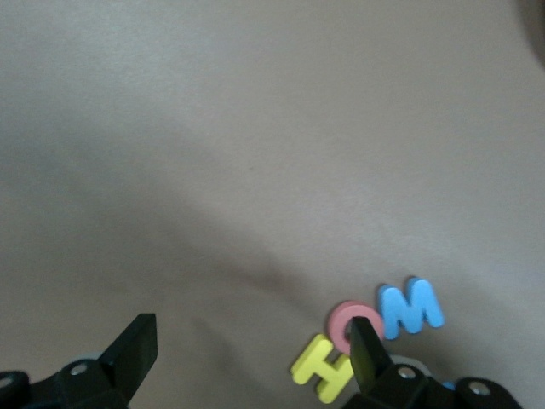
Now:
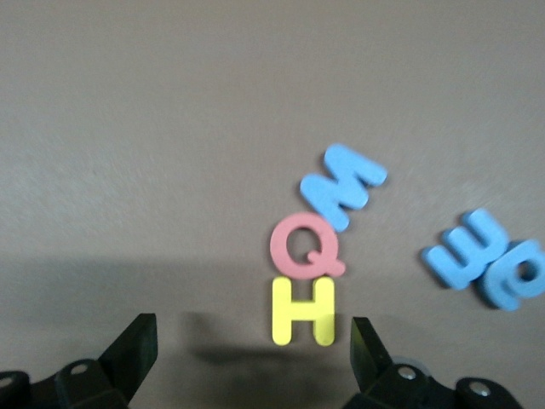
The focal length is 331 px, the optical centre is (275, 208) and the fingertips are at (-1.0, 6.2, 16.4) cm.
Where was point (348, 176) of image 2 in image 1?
[418, 307]
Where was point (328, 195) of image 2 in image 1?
[397, 310]
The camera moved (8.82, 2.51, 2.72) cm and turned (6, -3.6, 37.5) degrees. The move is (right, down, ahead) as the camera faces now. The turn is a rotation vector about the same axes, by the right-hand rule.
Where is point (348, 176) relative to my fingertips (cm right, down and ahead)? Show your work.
Match in image 1: (418, 307)
Lens distortion: small
With the camera's turn undone = (418, 307) rotated by (-6, 3.6, -37.5) degrees = (490, 225)
Disparity in x = 490 - 348 = 142 px
Pixels from centre = 490 - 275 = 215 px
Depth = (focal length * move right - pixels from centre * move ahead) / disparity = (331 * 8.82 - 215 * 2.72) / 142 = (2919.42 - 584.8) / 142 = 2334.62 / 142 = 16.4 cm
Right of the camera = (x - centre x) * depth / focal length = (348 - 275) * 16.4 / 331 = 3.6 cm
Down from the camera = (y - centre y) * depth / focal length = (176 - 208) * 16.4 / 331 = -1.6 cm
Offset = (right, down, depth) - fingertips = (3.6, -1.6, 16.4) - (-1.0, 6.2, 16.4) = (4.6, -7.8, 0.0) cm
Would the fingertips close on that exact spot? no
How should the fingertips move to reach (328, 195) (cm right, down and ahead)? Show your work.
Match in image 1: (397, 310)
Lens distortion: small
With the camera's turn undone = (397, 310) rotated by (-6, 3.6, -37.5) degrees = (474, 241)
Disparity in x = 474 - 328 = 146 px
Pixels from centre = 474 - 275 = 199 px
Depth = (focal length * move right - pixels from centre * move ahead) / disparity = (331 * 8.82 - 199 * 2.72) / 146 = (2919.42 - 541.28) / 146 = 2378.14 / 146 = 16.3 cm
Right of the camera = (x - centre x) * depth / focal length = (328 - 275) * 16.3 / 331 = 2.6 cm
Down from the camera = (y - centre y) * depth / focal length = (195 - 208) * 16.3 / 331 = -0.6 cm
Offset = (right, down, depth) - fingertips = (2.6, -0.6, 16.3) - (-1.0, 6.2, 16.4) = (3.6, -6.8, -0.1) cm
Would the fingertips close on that exact spot? no
